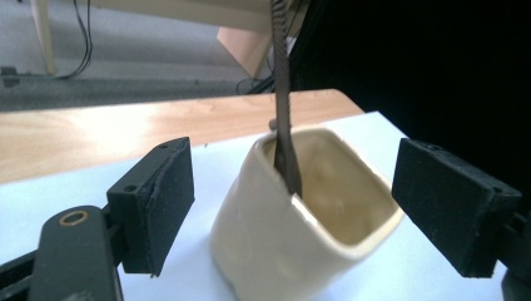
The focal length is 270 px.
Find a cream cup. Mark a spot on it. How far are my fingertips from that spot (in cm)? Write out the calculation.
Where the fingertips would meet: at (289, 155), depth ≈ 11.2 cm
Cream cup: at (301, 231), depth ≈ 13.2 cm
Forward = object depth − fingertip depth = 13.2 − 11.2 = 2.0 cm
Right of the fingertips ≈ 0.7 cm
Down from the fingertips ≈ 3.7 cm
Straight-line distance = √(forward² + right² + down²) = √(2.0² + 0.7² + 3.7²) = 4.3 cm
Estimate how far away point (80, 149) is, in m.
0.25
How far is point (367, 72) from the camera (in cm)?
125.9
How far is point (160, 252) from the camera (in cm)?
7.7
